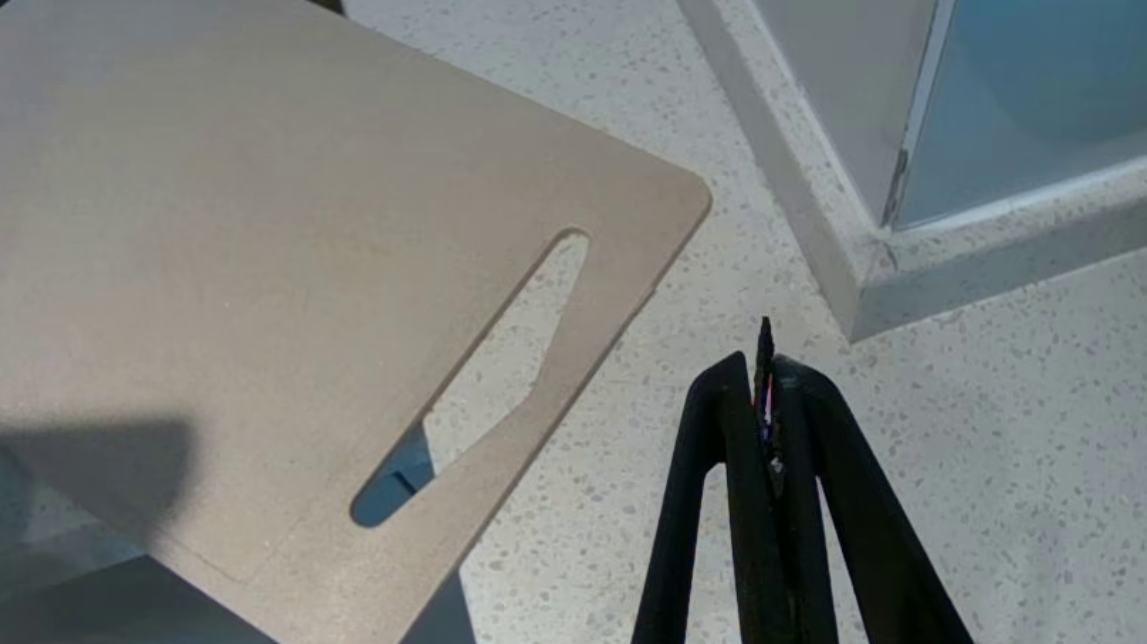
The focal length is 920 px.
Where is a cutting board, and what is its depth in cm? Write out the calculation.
Position in the image: (179, 231)
Opposite edges: (48, 481), (359, 27)
Span in pixels = sqrt((359 - 48)^2 + (481 - 27)^2) = 550 px
Real span ≈ 24.5 cm
Depth = focal length * real span / span in pixels = 920 * 24.5 / 550 = 41.0 cm
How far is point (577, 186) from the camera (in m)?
0.393
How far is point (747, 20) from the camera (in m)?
0.380
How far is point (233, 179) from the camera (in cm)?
40.0
